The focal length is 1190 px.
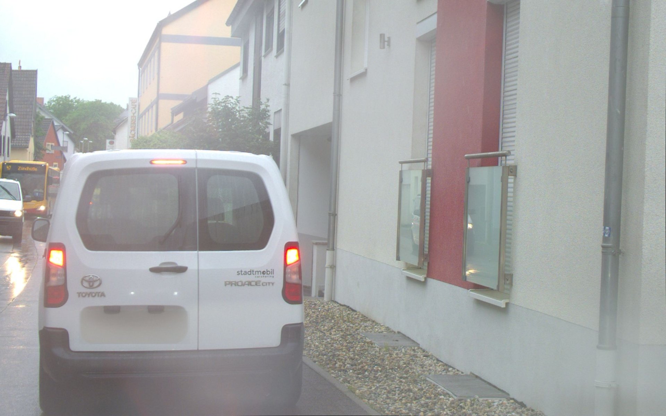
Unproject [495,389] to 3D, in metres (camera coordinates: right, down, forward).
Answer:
(1.28, 1.44, 9.24)

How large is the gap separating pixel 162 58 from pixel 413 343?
2116 inches

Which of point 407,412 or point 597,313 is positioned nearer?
point 597,313

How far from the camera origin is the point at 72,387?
24.7 feet

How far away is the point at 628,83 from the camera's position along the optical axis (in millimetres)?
6703

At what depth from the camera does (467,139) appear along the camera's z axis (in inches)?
413

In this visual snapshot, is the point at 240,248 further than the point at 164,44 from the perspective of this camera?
No

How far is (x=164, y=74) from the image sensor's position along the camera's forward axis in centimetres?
6273

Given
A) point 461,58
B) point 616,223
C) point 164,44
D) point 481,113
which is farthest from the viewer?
point 164,44

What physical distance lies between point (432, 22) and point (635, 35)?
549 cm

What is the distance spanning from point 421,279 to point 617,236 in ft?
17.1

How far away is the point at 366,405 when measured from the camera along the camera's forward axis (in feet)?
28.0

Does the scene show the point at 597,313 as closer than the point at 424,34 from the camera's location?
Yes

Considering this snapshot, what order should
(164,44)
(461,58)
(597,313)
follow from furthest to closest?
(164,44) > (461,58) > (597,313)

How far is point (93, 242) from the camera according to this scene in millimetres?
7586

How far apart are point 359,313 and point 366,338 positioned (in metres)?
2.50

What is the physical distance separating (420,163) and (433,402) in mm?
3542

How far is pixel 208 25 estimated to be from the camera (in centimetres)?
5679

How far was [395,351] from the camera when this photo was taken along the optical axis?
1134cm

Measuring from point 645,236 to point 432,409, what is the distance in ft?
8.28

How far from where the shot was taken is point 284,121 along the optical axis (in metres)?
25.4

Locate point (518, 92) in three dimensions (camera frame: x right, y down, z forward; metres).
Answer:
(1.52, -0.90, 9.64)

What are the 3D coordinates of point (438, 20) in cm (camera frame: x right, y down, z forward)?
(106, -179, 1168)
